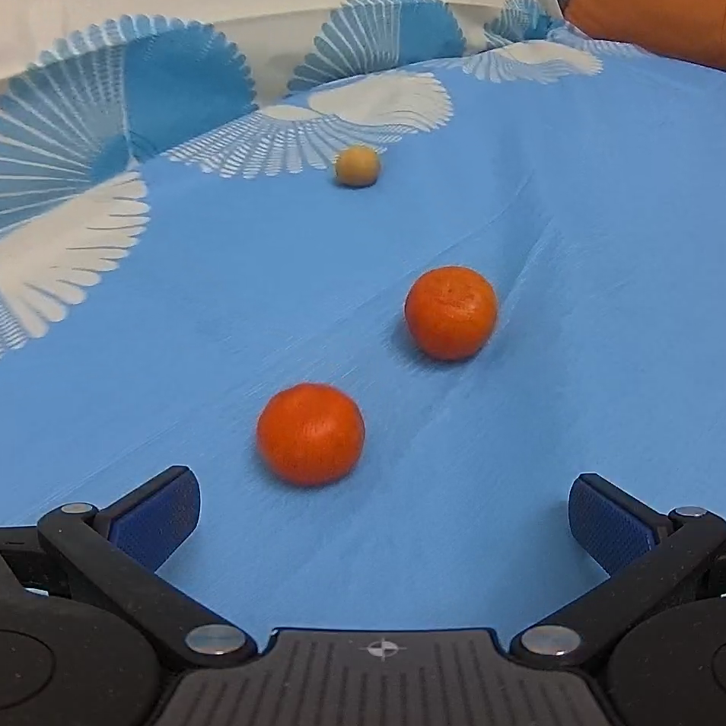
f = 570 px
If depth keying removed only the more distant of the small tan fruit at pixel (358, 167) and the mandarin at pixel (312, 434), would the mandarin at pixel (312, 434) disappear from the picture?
no

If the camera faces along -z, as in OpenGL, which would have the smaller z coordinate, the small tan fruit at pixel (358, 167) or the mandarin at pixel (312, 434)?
the small tan fruit

